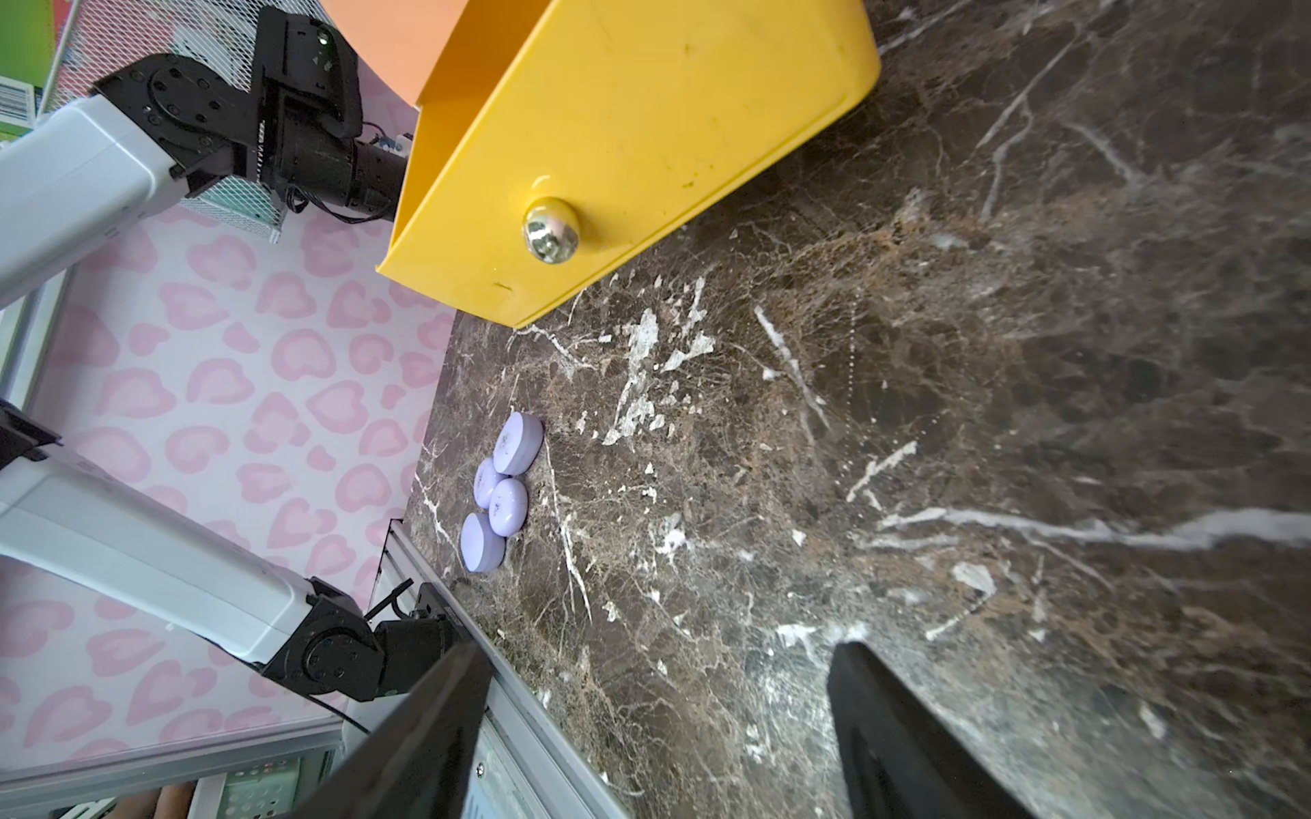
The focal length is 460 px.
- What's the depth of the metal knob located at <548, 220> in this frame?
(A) 6.7 inches (B) 12.8 inches
- A
- I need the width of the metal knob located at <548, 220>.
(A) 1.3 inches (B) 0.8 inches (C) 2.9 inches (D) 1.9 inches
- B
